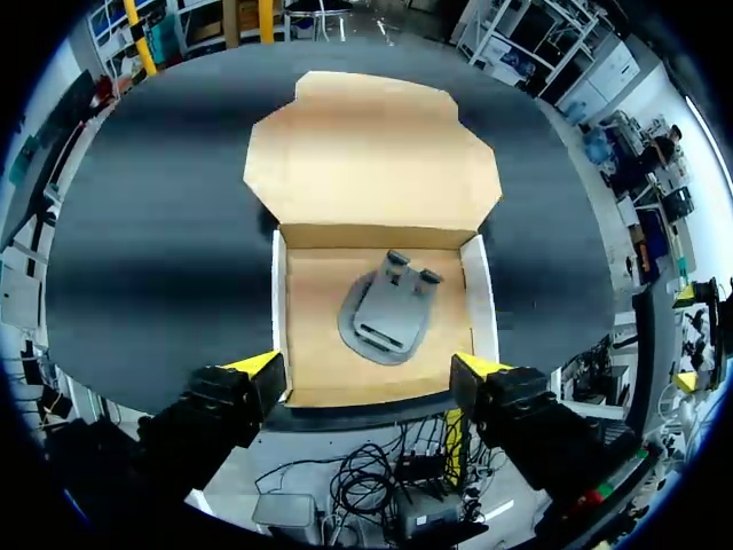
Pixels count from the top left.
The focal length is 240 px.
Q: distance the spot at <486, 394> and the stand at <389, 315>
(Unit: centimetres) Tell me briefly.
A: Looks like 14.4 cm.
Q: distance the spot at <467, 207> and the spot at <431, 230>
(Unit: centimetres) Tell me briefly.
A: Looks like 5.0 cm.
Q: distance the spot at <523, 133> and the spot at <268, 250>
(Unit: centimetres) Tell me briefly.
A: Looks like 52.5 cm.
Q: distance the spot at <186, 170> and the spot at <316, 347>
(Unit: centimetres) Tell me briefly.
A: Looks like 27.2 cm.
